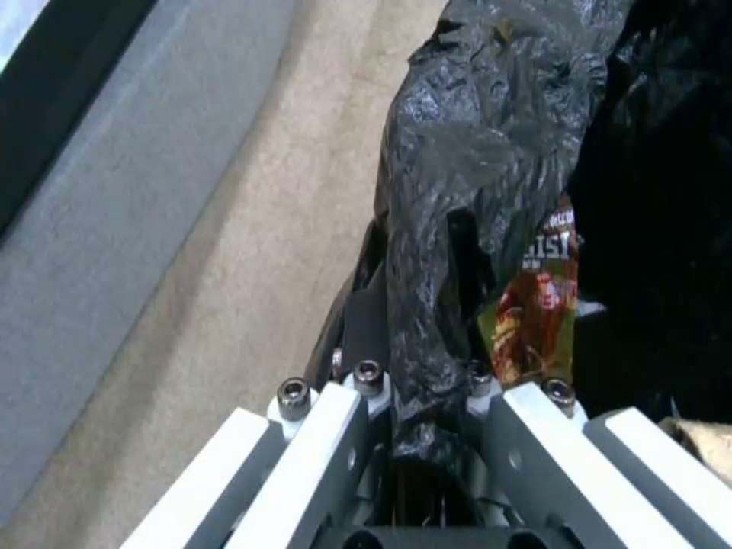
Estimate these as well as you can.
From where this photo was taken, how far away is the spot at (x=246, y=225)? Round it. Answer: 0.50 metres.
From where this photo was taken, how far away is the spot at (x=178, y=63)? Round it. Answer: 0.38 metres.
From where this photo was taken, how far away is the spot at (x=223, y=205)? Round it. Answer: 0.52 metres.
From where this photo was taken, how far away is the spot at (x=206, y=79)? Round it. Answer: 0.43 metres.
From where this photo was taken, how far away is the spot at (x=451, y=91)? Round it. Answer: 0.11 metres.
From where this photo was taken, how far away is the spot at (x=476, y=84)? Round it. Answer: 0.11 metres.
